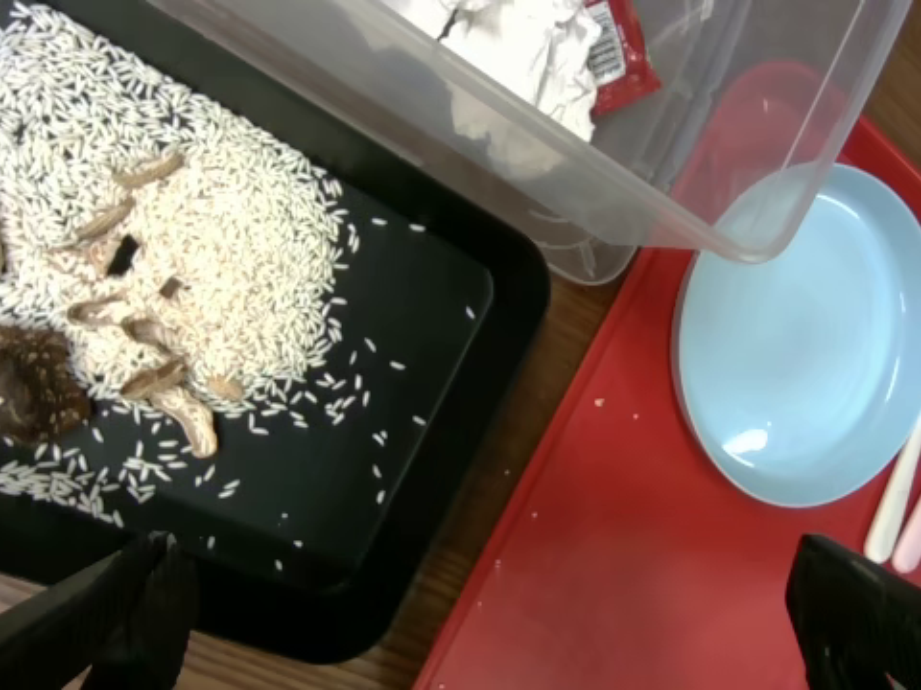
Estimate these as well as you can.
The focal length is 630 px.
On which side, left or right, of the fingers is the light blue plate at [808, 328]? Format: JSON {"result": "right"}
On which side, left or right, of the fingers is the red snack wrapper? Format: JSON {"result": "right"}
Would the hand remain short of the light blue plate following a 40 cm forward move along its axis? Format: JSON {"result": false}
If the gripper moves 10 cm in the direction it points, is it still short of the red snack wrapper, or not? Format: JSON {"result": true}
